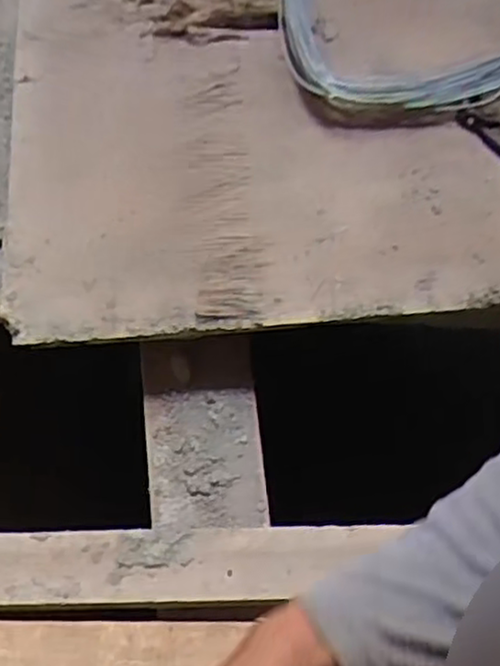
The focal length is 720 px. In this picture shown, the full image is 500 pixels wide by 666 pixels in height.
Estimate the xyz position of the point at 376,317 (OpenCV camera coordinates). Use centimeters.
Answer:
(11.9, -1.2, 68.8)

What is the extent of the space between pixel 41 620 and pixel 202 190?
1.434 feet

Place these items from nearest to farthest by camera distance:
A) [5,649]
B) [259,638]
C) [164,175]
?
1. [259,638]
2. [5,649]
3. [164,175]

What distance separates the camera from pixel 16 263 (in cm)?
70.9

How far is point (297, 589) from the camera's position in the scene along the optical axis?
597 millimetres

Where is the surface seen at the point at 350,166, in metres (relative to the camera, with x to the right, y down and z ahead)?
(0.101, -0.164, 0.763)

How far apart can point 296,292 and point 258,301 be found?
0.123 ft

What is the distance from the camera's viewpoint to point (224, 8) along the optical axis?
835mm

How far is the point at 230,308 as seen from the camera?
68.3 centimetres

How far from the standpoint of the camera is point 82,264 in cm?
70.9

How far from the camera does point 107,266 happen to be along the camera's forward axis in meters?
0.703

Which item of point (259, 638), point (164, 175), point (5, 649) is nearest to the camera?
point (259, 638)

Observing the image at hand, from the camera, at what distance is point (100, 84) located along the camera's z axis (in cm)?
80.2

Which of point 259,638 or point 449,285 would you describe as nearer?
point 259,638

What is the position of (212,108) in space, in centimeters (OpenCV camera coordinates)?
(-3.9, -22.6, 79.2)

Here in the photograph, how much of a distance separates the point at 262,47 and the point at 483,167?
0.272 metres

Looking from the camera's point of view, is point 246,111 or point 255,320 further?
point 246,111

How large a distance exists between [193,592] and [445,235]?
41.4cm

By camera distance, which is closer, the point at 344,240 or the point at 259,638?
the point at 259,638

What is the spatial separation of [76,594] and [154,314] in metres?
0.263

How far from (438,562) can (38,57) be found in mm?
702

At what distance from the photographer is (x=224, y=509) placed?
670 millimetres

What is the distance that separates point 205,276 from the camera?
0.696m
